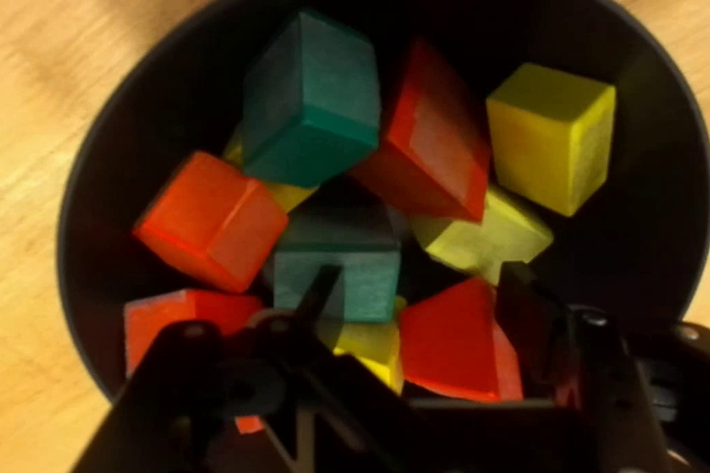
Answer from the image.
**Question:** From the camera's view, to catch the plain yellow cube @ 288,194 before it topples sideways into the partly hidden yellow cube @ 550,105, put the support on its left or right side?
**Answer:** right

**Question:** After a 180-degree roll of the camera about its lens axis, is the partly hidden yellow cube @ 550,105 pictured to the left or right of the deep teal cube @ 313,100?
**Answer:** left

